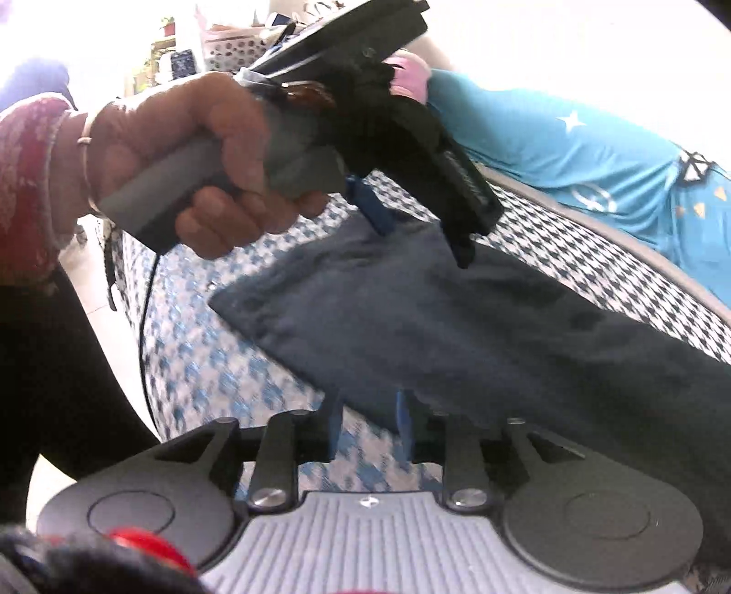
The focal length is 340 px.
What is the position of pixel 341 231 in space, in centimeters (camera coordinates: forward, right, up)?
(33.7, -2.7, 8.6)

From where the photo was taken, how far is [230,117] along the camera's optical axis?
4.63 inches

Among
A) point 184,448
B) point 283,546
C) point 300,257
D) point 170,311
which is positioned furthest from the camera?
point 300,257

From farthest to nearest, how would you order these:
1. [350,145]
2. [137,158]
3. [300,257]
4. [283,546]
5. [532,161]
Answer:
[532,161] > [300,257] > [350,145] > [137,158] > [283,546]

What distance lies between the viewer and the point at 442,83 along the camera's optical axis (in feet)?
1.775

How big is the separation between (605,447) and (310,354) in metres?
0.202

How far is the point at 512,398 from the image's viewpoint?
0.641 ft

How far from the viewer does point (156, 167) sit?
11.9 centimetres

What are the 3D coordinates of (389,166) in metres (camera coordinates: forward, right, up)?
(0.169, 0.011, 0.080)

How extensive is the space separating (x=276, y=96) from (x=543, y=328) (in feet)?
0.778

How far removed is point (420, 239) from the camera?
0.322m

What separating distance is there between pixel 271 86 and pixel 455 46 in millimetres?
688

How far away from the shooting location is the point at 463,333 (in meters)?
0.236

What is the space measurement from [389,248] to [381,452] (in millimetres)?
197

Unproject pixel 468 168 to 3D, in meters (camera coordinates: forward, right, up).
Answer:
(0.151, 0.049, 0.073)

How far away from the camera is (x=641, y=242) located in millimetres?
342

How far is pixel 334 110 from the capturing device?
0.139 meters

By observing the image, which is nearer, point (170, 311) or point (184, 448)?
point (184, 448)

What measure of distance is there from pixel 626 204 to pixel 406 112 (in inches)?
15.93

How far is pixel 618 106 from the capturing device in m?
0.362

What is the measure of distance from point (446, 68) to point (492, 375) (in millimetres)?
717

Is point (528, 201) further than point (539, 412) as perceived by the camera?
Yes
